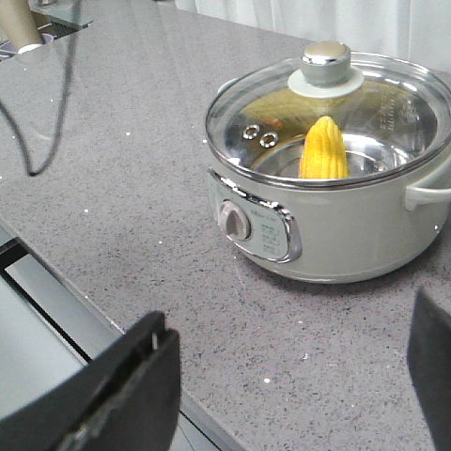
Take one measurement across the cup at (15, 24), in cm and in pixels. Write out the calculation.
Physical size ~ 7.7 cm
Edge pixels: (2, 29), (33, 18)
Apparent size = sqrt((33 - 2)**2 + (29 - 18)**2) = 33 px
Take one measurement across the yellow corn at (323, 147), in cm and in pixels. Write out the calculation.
Physical size ~ 4.3 cm
Edge pixels: (303, 147), (345, 147)
Apparent size = 345 - 303 = 42 px
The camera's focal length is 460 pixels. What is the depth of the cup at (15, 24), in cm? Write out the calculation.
Depth = focal length * physical size / apparent size = 460 * 7.7 / 33 = 107.3 cm
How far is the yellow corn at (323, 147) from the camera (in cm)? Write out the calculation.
Depth = focal length * physical size / apparent size = 460 * 4.3 / 42 = 47.1 cm
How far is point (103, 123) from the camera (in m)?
0.76
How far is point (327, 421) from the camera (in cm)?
36.2
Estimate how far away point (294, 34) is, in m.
0.94
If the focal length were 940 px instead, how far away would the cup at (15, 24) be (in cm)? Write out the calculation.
Depth = focal length * physical size / apparent size = 940 * 7.7 / 33 = 219.3 cm
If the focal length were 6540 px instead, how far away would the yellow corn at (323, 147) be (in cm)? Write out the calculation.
Depth = focal length * physical size / apparent size = 6540 * 4.3 / 42 = 669.6 cm
